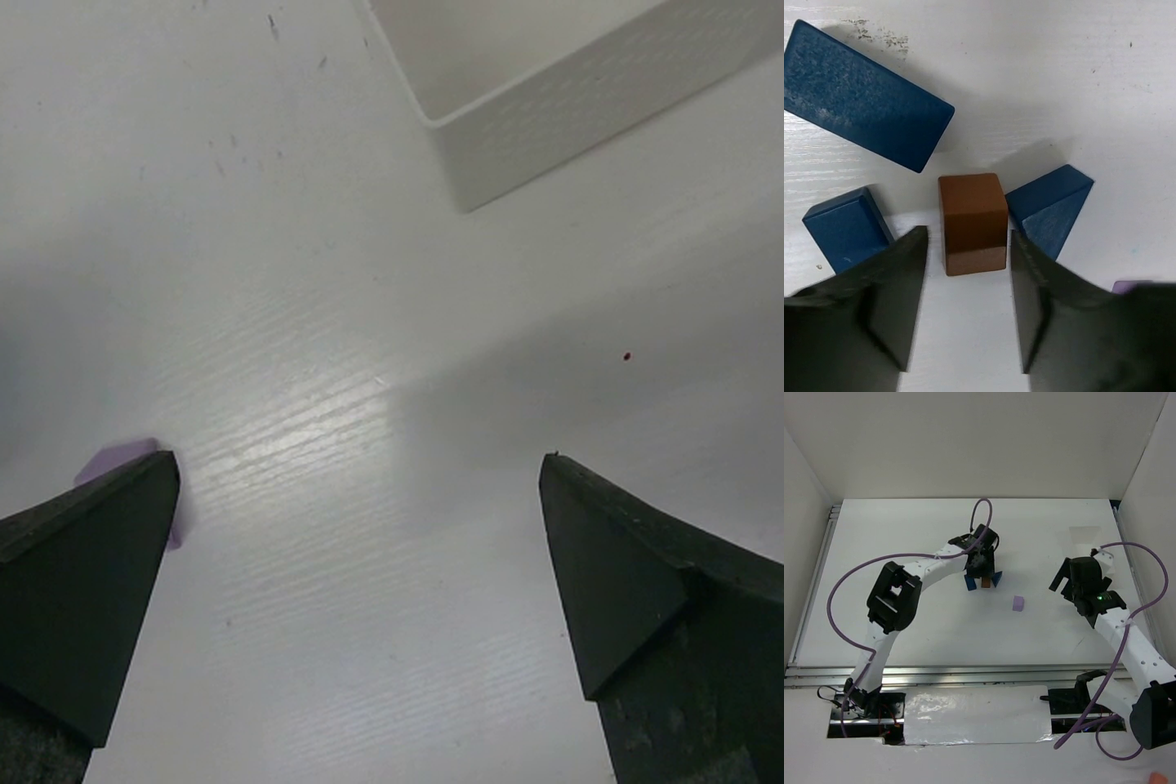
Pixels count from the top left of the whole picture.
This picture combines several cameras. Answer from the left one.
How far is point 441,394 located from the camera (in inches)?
10.57

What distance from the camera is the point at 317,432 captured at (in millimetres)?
279

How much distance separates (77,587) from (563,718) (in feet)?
0.751

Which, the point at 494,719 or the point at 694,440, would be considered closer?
the point at 694,440

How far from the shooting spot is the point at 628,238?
0.827 feet

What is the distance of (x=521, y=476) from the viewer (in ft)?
0.866

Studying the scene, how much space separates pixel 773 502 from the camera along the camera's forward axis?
0.247m

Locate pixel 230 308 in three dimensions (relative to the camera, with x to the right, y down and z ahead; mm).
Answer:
(-72, -37, 284)

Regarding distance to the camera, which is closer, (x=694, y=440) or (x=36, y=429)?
(x=694, y=440)

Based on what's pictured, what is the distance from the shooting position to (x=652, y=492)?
255 millimetres

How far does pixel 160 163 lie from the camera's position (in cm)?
28.7

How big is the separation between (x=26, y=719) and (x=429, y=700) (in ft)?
0.714

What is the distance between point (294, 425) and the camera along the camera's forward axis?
281 mm

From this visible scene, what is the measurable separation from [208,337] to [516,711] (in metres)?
0.209

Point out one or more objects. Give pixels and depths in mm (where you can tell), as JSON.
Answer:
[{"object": "lavender block", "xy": [125, 453]}, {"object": "white rectangular tray", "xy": [579, 65], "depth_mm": 166}]

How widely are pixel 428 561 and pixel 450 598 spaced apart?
0.018 metres

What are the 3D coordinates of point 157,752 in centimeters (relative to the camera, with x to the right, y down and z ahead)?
(-11.2, 17.2, 30.2)
